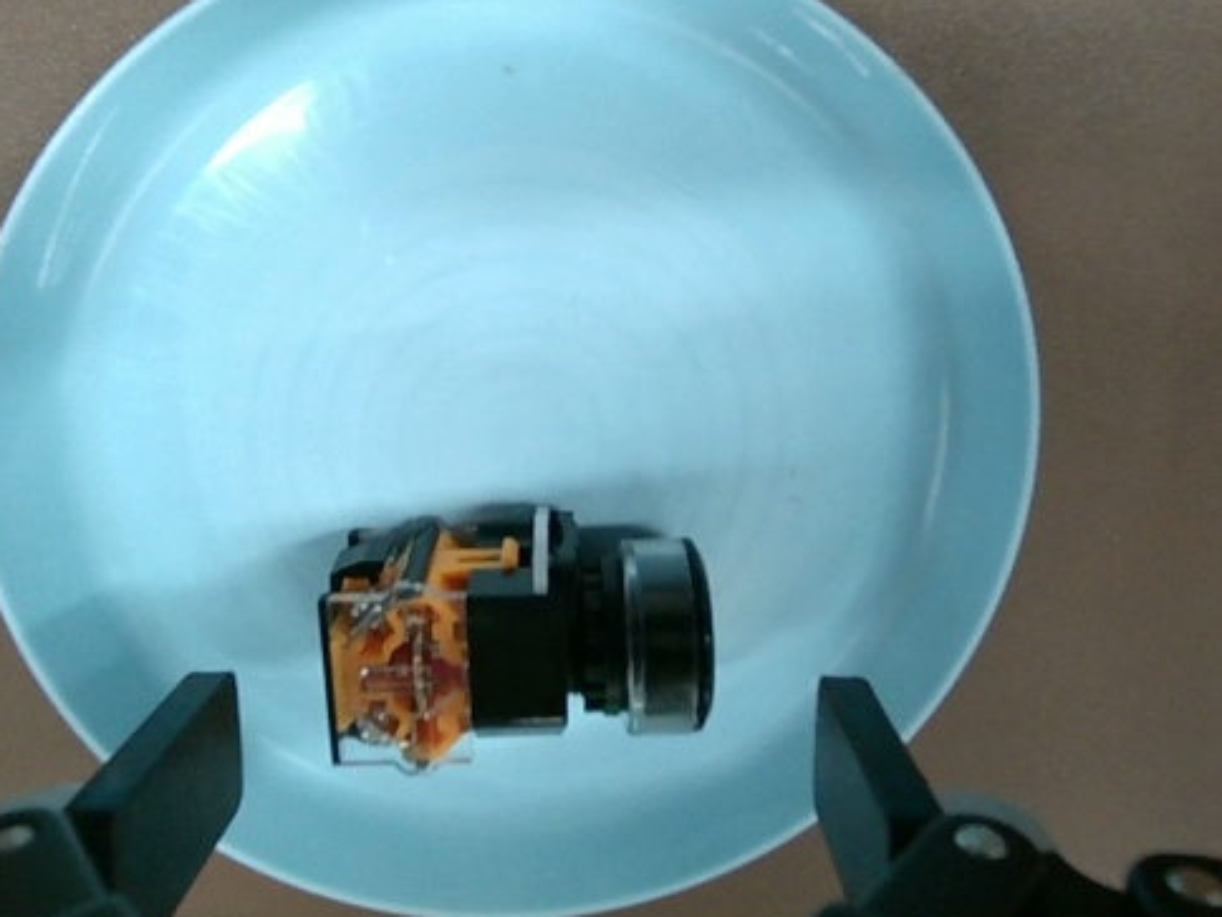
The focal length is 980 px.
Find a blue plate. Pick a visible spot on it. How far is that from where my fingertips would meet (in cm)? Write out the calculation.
Where the fingertips would meet: pixel (527, 729), depth: about 16.4 cm
Blue plate: pixel (475, 208), depth: about 17.1 cm
Ahead = object depth - fingertip depth = 17.1 - 16.4 = 0.7 cm
Right of the fingertips: about -0.9 cm
Down from the fingertips: about -8.9 cm
Total distance = sqrt(ahead^2 + right^2 + down^2) = sqrt(0.7^2 + (-0.9)^2 + (-8.9)^2) = 9.0 cm
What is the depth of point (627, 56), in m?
0.165
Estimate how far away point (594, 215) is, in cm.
17.3
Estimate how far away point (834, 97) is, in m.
0.166
